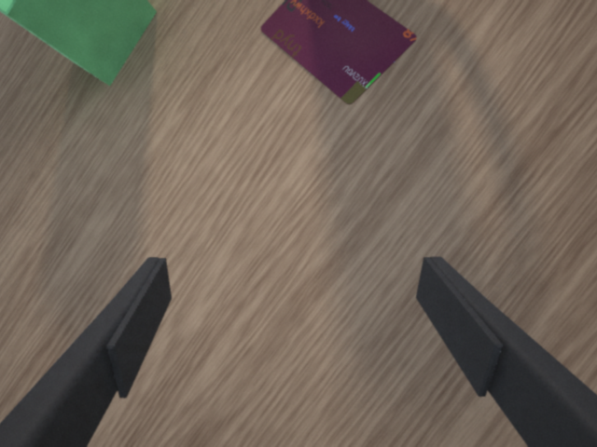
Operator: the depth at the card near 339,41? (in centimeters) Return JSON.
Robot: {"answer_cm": 21.3}
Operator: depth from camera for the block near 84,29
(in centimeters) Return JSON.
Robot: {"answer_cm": 21.6}
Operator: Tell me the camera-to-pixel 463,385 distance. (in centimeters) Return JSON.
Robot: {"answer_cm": 17.3}
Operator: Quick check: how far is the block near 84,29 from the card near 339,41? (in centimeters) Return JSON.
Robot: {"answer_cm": 16.5}
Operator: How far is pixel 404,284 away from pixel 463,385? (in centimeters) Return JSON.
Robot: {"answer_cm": 5.3}
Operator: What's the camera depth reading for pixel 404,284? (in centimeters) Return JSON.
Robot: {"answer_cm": 18.5}
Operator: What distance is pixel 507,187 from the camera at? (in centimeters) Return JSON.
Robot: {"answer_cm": 18.1}
